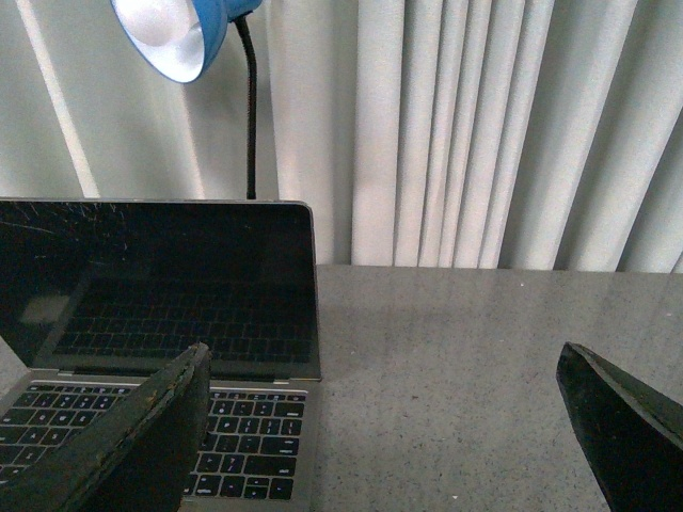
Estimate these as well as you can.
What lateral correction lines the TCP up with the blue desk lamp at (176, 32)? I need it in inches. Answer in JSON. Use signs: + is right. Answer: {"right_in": -5.9}
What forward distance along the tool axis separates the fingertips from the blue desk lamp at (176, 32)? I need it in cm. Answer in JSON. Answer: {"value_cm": 33.0}
